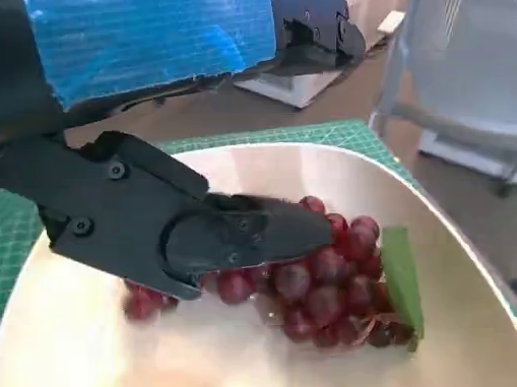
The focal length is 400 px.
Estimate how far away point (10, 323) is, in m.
0.17
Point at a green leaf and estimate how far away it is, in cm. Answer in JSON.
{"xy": [398, 262], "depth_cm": 21.0}
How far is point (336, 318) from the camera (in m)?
0.21
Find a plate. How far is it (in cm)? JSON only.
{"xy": [64, 336], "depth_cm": 19.4}
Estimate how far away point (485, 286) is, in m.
0.21
